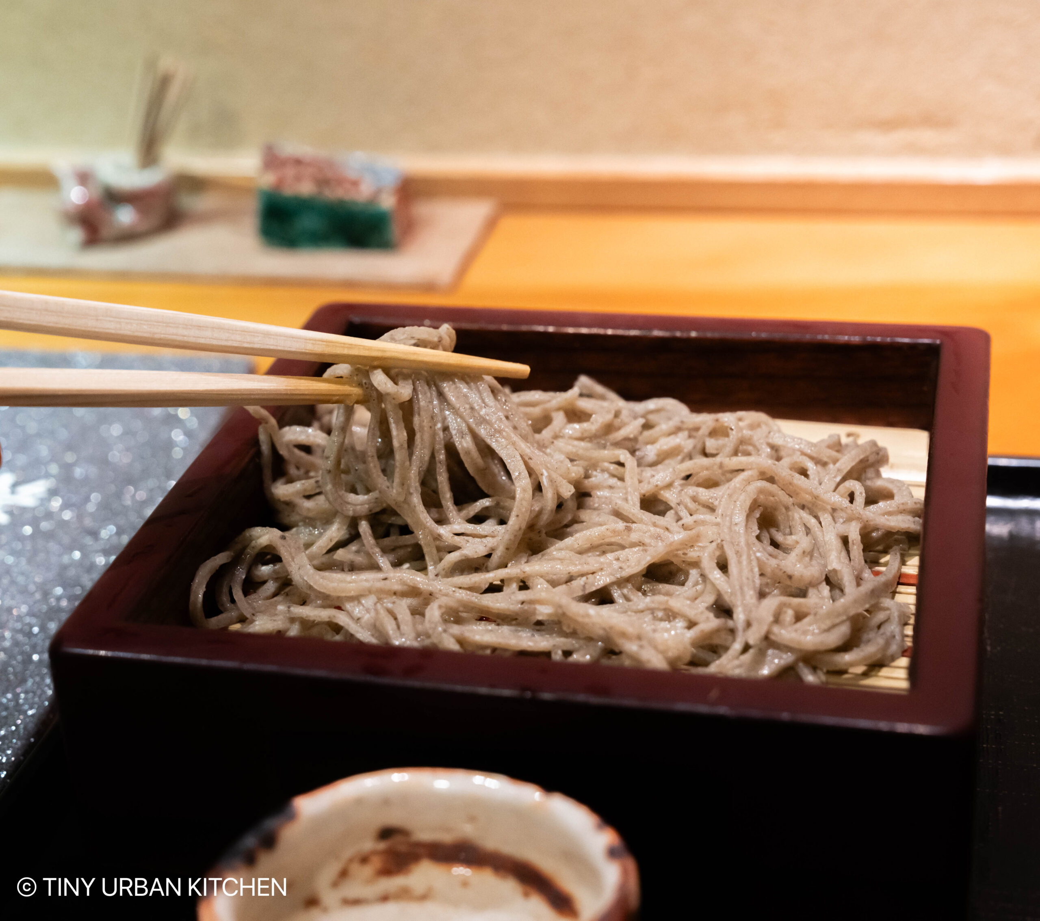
[request] How long is the lacquered box rim at (604,682) please, in inches? Digits only.
[reply] 7.0
